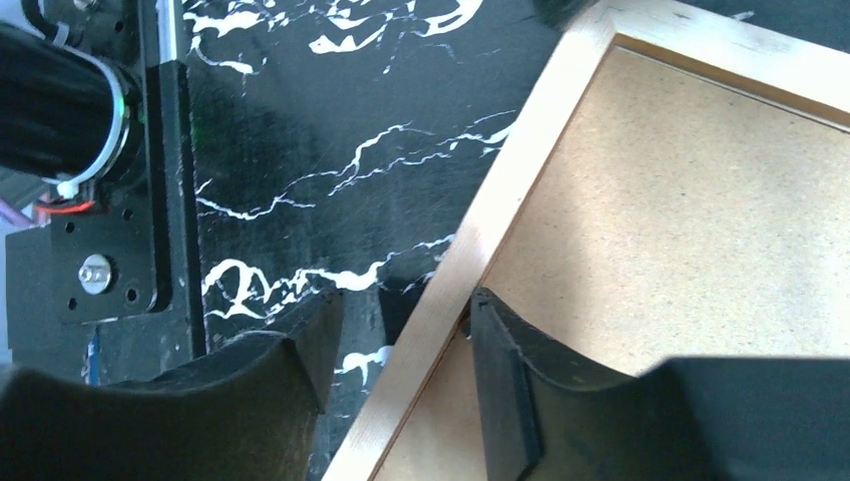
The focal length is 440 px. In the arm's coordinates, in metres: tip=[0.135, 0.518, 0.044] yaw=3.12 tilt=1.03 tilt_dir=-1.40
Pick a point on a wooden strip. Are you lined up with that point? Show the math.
Wooden strip: at (585, 42)
Where the gripper would land if lowered vertically: (423, 296)
Gap right in the image ≈ 0.063 m
Gap up in the image ≈ 0.083 m
Image right, in the arm's axes = (cos(yaw), sin(yaw)) = (cos(3.12), sin(3.12)) = (-1.000, 0.022)
Image up, in the arm's axes = (-sin(yaw), cos(yaw)) = (-0.022, -1.000)
Move = gap right × image right + gap up × image up = 0.063 × (-1.000, 0.022) + 0.083 × (-0.022, -1.000) = (-0.065, -0.082) m
Target = tip + move = (0.135, 0.518) + (-0.065, -0.082) = (0.070, 0.436) m
Length of the move = √((-0.065)² + (-0.082)²) = 0.105 m
Lined up (within 0.02 m)? 0.105 ≥ 0.02, so no
